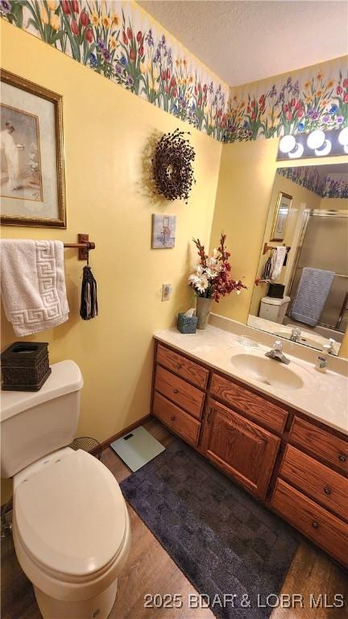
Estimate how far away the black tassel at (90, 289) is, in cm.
121.5
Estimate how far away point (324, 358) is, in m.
1.481
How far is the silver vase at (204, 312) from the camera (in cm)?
186.3
